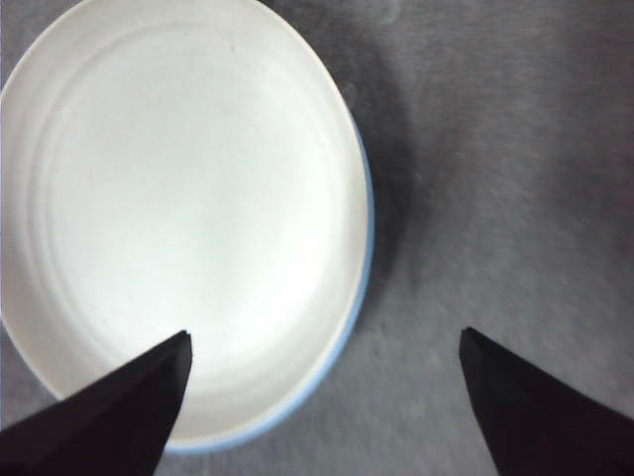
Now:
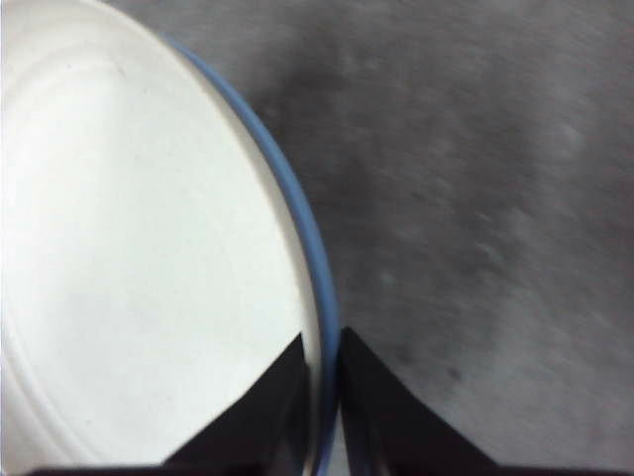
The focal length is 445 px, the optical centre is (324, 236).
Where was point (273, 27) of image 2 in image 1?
out of view
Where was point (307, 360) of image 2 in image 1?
on the gripper
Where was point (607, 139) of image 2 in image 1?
out of view
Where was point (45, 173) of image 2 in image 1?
out of view
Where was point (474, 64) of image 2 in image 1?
out of view
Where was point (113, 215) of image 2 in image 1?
out of view
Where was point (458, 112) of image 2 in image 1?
out of view
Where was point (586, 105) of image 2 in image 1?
out of view
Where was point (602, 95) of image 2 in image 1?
out of view
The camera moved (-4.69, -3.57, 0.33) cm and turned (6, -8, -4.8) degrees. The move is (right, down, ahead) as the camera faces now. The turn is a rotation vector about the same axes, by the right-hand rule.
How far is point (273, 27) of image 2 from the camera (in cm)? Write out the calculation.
Same point in image 1: out of view, so can't triangulate
Depth: about 28.4 cm
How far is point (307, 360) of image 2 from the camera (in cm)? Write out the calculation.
Same point in image 1: it moves with the camera, so can't triangulate
Depth: about 10.3 cm
